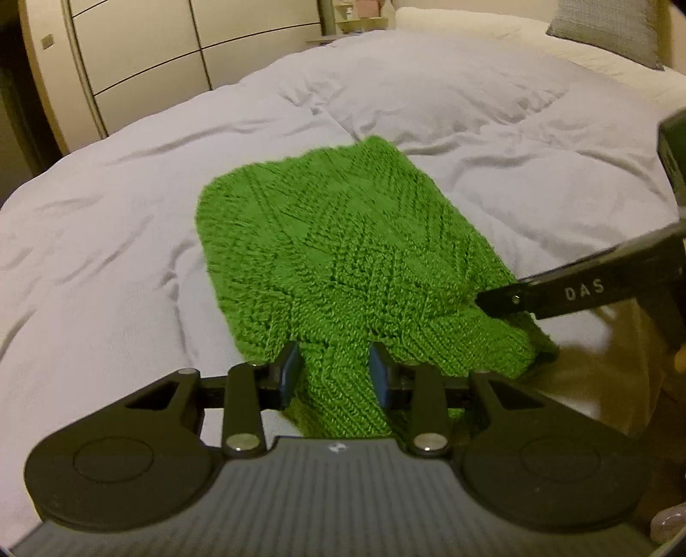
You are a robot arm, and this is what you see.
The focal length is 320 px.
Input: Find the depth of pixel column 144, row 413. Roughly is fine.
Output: About 6 centimeters from the camera.
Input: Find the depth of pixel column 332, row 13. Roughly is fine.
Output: About 168 centimeters from the camera.
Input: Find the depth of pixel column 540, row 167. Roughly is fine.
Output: About 35 centimeters from the camera.
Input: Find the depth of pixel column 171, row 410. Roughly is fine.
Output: About 7 centimeters from the camera.
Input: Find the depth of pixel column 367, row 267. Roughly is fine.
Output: About 19 centimeters from the camera.
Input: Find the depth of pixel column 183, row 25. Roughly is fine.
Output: About 139 centimeters from the camera.
